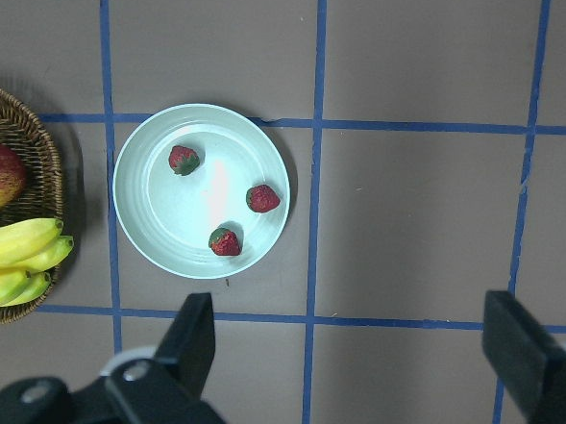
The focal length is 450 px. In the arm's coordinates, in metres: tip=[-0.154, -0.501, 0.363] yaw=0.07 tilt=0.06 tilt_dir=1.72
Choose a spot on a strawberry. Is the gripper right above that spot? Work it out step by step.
Strawberry: pixel (184, 162)
Where the gripper would land: (334, 179)
Error right in the image ≈ -0.161 m
Error up in the image ≈ 0.024 m
Image right, in the arm's axes = (cos(yaw), sin(yaw)) = (cos(0.07), sin(0.07)) = (0.998, 0.070)
Image up, in the arm's axes = (-sin(yaw), cos(yaw)) = (-0.070, 0.998)
Move = error right * image right + error up * image up = -0.161 * (0.998, 0.070) + 0.024 * (-0.070, 0.998) = (-0.162, 0.013) m
Target = tip + move = (-0.154, -0.501) + (-0.162, 0.013) = (-0.316, -0.488) m
Distance to move = sqrt((-0.162)^2 + 0.013^2) = 0.163 m
Lined up (within 0.02 m)? 0.163 >= 0.02, so no
